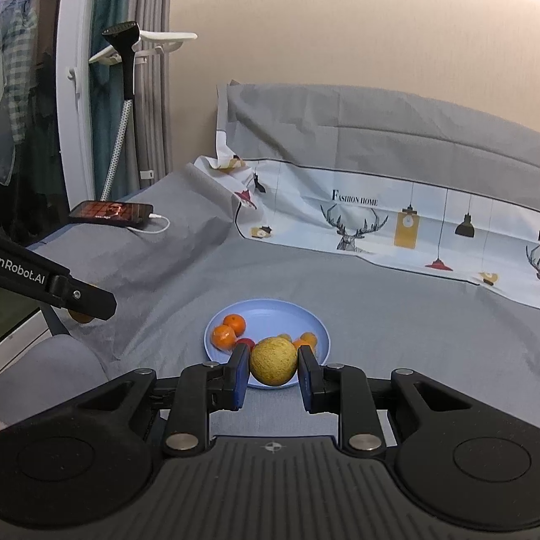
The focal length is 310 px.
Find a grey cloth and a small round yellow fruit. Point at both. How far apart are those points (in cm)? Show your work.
Grey cloth: pixel (393, 133), depth ≈ 69.8 cm
Small round yellow fruit: pixel (273, 359), depth ≈ 12.1 cm
Offset across the image ≈ 50.8 cm
Depth offset = 69.8 − 12.1 = 57.7 cm
Total distance = √(offset across the image² + depth offset²) = √(50.8² + 57.7²) = 76.9 cm
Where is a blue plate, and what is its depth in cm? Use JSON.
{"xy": [268, 317], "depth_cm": 53.1}
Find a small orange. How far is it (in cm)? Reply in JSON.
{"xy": [234, 321], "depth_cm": 48.7}
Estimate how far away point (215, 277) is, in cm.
63.6
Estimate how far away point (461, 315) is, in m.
0.558
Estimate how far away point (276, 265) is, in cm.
69.7
